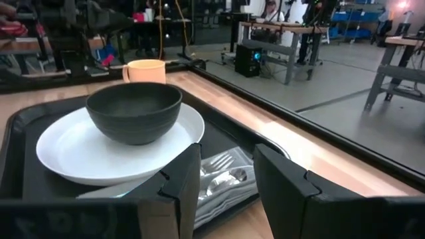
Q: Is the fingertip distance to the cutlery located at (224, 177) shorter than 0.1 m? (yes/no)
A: No
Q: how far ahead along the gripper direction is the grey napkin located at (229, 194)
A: 9.4 cm
